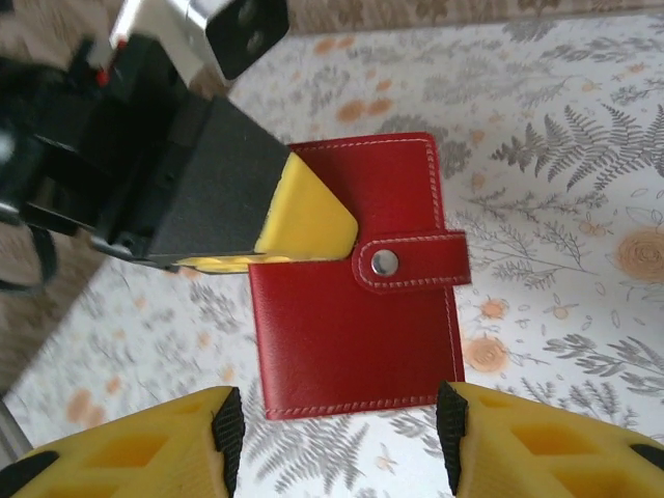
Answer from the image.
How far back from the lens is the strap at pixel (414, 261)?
15.0 centimeters
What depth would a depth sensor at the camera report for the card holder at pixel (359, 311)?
14.9 centimeters
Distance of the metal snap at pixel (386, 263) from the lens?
14.9 centimeters
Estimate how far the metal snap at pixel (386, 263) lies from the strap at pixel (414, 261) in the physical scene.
1.1 centimeters
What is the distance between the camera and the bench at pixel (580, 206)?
34.0 centimeters
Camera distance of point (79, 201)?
12.6 centimeters
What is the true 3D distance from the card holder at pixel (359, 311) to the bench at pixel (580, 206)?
28.2 centimeters
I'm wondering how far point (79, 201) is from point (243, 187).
5.1 centimeters
